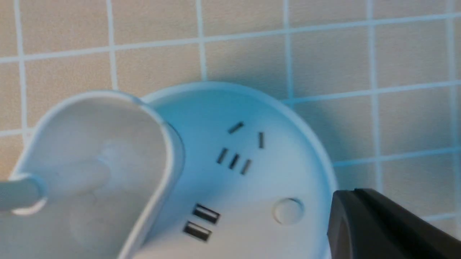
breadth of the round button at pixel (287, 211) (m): 0.015
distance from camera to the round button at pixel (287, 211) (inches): 6.0
